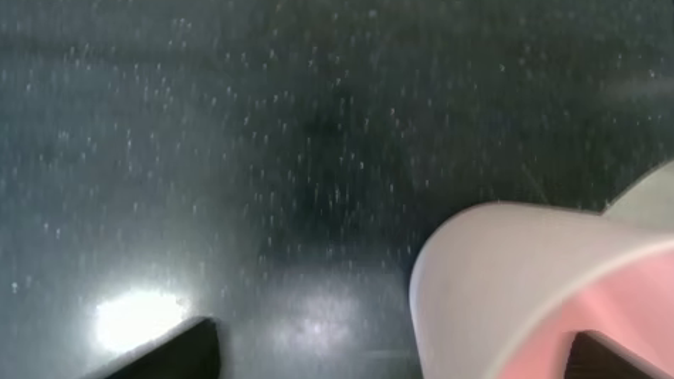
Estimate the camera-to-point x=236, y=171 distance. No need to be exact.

approximately 14 cm

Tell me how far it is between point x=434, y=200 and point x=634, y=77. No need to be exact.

approximately 8 cm

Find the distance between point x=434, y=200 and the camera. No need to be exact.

approximately 15 cm

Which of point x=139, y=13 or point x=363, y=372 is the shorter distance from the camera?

point x=139, y=13

